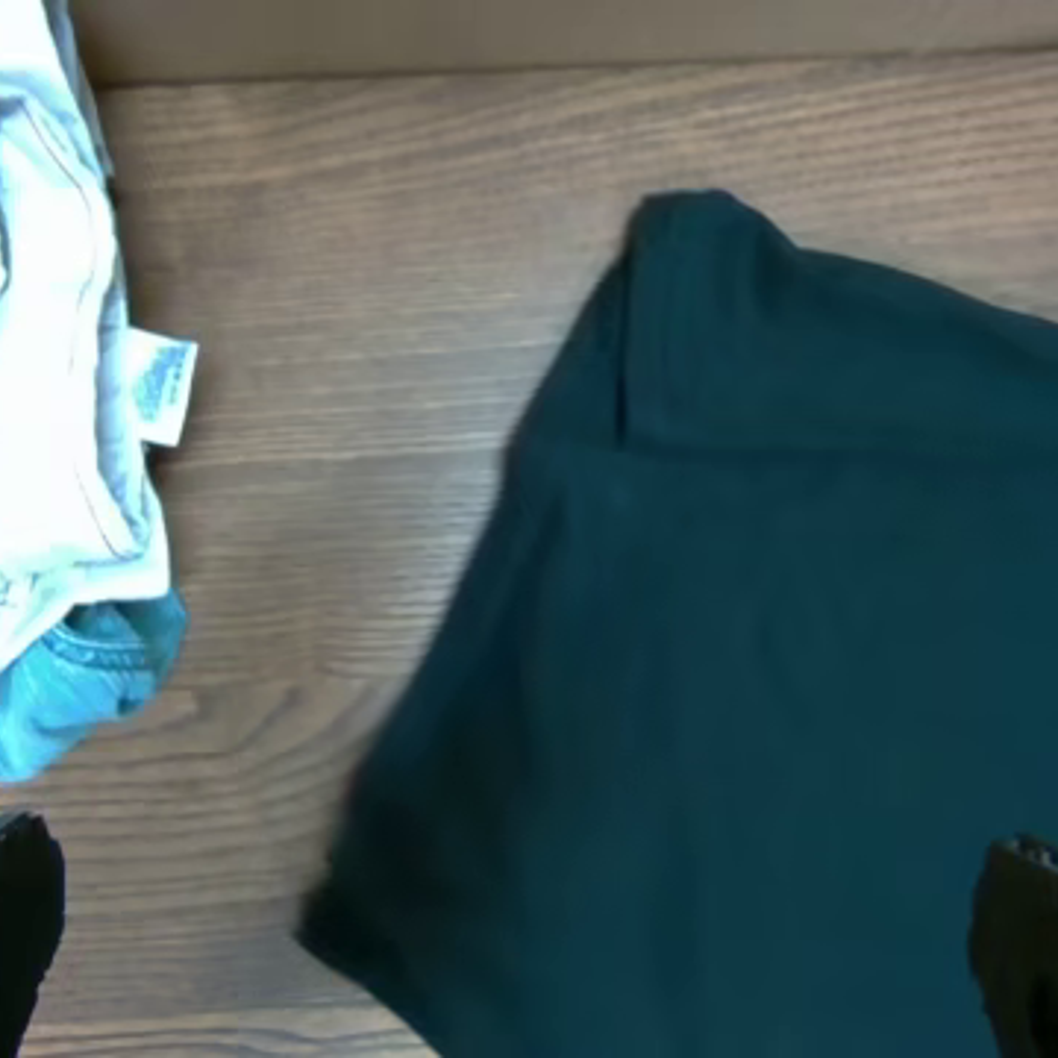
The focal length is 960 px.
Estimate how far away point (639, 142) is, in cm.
40.7
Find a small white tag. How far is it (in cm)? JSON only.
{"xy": [157, 357], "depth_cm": 32.9}
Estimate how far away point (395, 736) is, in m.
0.376
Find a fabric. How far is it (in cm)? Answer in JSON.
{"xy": [953, 574], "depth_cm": 38.8}
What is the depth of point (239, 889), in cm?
36.8
